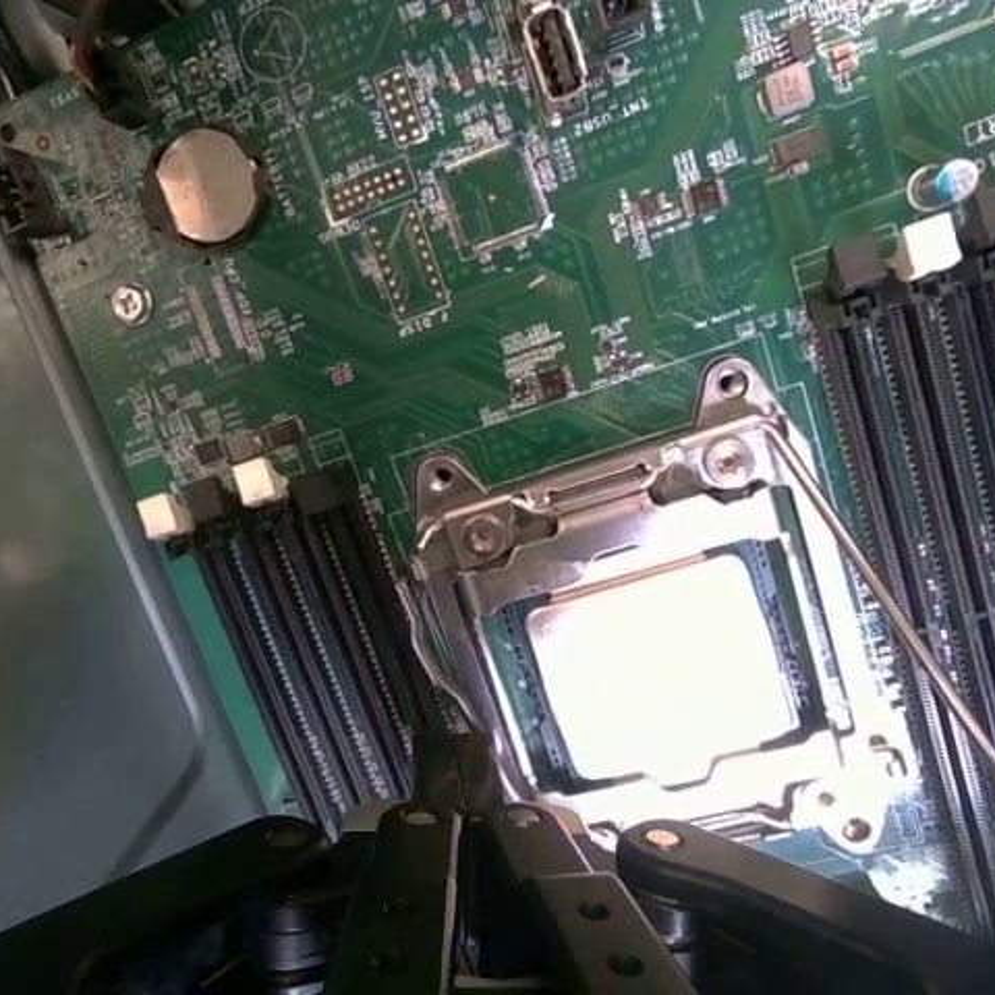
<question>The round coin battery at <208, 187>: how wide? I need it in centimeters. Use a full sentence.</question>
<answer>To grasp the round coin battery at <208, 187>, the gripper must open about 1.9 cm.</answer>
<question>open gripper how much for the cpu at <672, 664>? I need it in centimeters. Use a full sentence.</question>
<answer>Width-wise, the cpu at <672, 664> comes in at 4.4 cm.</answer>
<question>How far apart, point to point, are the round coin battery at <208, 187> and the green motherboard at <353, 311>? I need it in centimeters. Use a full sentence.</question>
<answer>As the crow flies, the round coin battery at <208, 187> to the green motherboard at <353, 311> is 3.5 cm.</answer>
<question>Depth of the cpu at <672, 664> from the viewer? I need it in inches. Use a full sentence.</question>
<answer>Seen from the camera, the cpu at <672, 664> lies at a depth of 6.1 in.</answer>
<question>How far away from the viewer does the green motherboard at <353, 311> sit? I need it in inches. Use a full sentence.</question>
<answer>The camera is separated from the green motherboard at <353, 311> by 6.2 in.</answer>
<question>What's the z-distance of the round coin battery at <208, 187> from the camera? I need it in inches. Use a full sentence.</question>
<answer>The range from the camera to the round coin battery at <208, 187> is 5.9 in.</answer>
